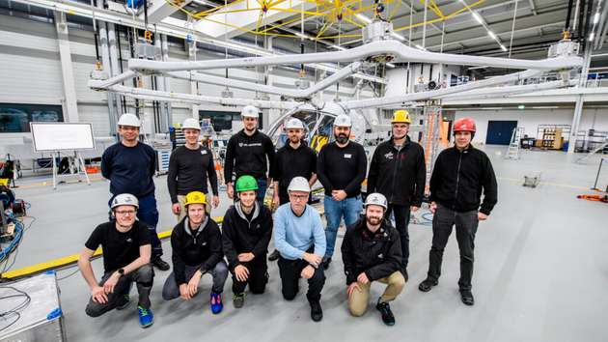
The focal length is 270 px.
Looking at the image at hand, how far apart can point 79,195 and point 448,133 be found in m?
23.6

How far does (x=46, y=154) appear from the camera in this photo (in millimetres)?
8094

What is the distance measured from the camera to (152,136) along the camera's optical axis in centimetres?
1132

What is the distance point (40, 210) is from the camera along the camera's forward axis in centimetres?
565

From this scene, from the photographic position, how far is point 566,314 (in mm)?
2693

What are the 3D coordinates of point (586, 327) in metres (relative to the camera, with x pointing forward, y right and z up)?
(2.52, 2.59, -1.44)

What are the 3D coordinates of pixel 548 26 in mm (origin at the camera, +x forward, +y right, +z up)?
(13844, 12351, 7284)

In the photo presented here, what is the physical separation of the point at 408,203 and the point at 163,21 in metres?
11.7

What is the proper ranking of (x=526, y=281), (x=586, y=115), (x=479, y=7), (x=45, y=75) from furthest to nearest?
(x=586, y=115), (x=479, y=7), (x=45, y=75), (x=526, y=281)

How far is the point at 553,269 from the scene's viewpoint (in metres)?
3.57

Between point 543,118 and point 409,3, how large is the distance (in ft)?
65.3

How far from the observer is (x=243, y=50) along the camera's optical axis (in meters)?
12.4

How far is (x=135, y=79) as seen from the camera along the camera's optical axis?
11094 millimetres

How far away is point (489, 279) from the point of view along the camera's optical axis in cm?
332

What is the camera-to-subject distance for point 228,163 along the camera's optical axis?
3686 mm

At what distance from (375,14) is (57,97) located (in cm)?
1247

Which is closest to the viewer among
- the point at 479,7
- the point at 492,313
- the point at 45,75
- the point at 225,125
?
the point at 492,313

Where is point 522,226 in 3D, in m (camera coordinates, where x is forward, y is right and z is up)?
(5.09, 4.05, -1.03)

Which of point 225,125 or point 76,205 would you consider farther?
point 225,125

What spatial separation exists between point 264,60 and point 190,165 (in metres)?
1.71

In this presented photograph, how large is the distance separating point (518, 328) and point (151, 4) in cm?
1077

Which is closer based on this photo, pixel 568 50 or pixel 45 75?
pixel 568 50

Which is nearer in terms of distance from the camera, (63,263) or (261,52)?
(63,263)
